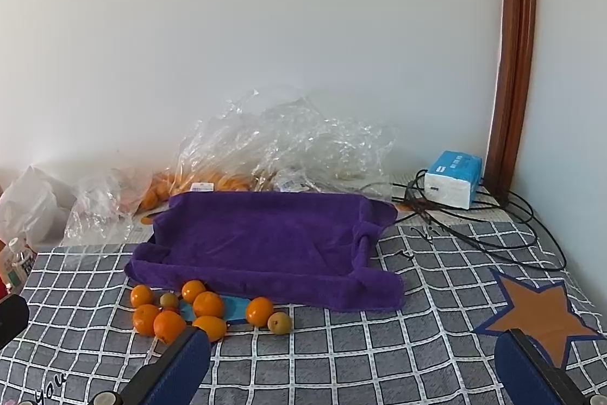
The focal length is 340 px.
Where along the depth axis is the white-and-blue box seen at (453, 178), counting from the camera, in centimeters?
57.3
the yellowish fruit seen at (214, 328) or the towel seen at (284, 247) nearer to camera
yellowish fruit
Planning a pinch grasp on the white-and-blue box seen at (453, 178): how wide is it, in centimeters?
9.6
